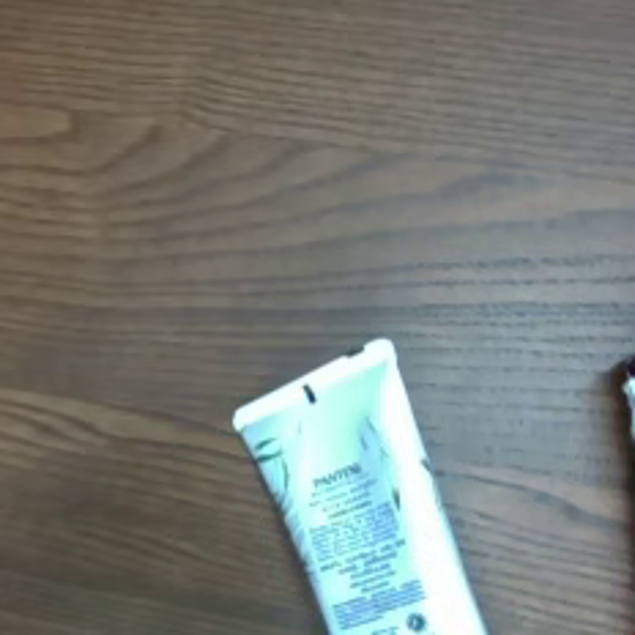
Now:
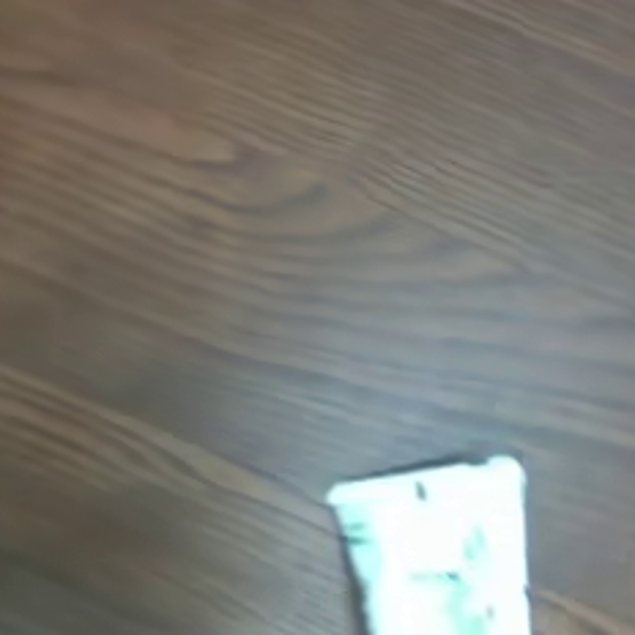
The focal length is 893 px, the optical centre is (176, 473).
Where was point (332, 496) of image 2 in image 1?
[236, 422]
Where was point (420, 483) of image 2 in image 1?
[307, 386]
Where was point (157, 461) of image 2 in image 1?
[63, 428]
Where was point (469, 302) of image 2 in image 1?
[327, 200]
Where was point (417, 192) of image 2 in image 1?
[250, 108]
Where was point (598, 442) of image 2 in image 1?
[492, 304]
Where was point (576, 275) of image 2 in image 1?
[428, 144]
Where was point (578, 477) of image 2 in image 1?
[481, 345]
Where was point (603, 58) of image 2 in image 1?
out of view
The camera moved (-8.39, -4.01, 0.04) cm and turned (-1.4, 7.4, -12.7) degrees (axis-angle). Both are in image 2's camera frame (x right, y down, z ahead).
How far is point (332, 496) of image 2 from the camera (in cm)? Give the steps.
In image 1: (236, 422)
Lens distortion: small
Corrected for the turn = (236, 422) rotated by (1.4, -7.4, 12.7) degrees = (134, 402)
Disparity in x = 134 - 332 = -198 px
Pixels from centre = 134 - 176 = -42 px
Depth = (focal length * move right - pixels from centre * move ahead) / disparity = (893 * (-8.39) - (-42) * 0.04) / (-198) = (-7492.27 - (-1.68)) / (-198) = -7490.59 / (-198) = 37.8 cm
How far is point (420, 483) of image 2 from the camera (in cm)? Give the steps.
In image 1: (307, 386)
Lens distortion: small
Corrected for the turn = (307, 386) rotated by (1.4, -7.4, 12.7) degrees = (210, 383)
Disparity in x = 210 - 420 = -210 px
Pixels from centre = 210 - 176 = 34 px
Depth = (focal length * move right - pixels from centre * move ahead) / disparity = (893 * (-8.39) - 34 * 0.04) / (-210) = (-7492.27 - 1.36) / (-210) = -7493.63 / (-210) = 35.7 cm
